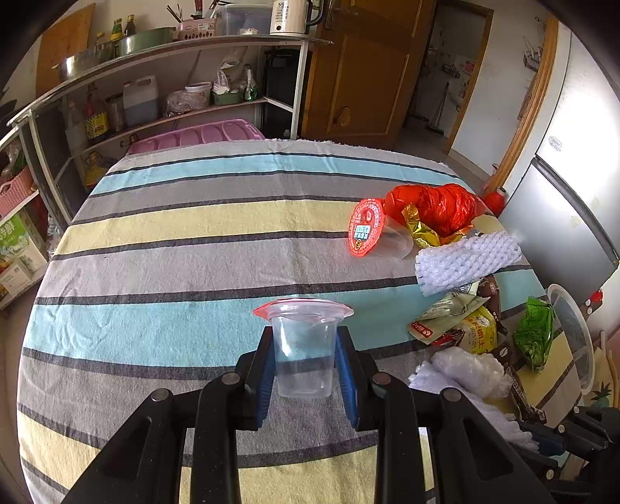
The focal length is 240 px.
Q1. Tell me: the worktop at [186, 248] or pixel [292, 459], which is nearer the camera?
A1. Pixel [292, 459].

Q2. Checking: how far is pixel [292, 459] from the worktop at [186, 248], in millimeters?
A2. Just about 161 mm.

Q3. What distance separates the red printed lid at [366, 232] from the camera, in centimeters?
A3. It's 16.7 cm away.

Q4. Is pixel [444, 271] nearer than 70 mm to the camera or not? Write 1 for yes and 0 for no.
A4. 0

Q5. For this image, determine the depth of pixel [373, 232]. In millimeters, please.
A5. About 159 mm.

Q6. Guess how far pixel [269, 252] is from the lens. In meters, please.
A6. About 0.176 m.

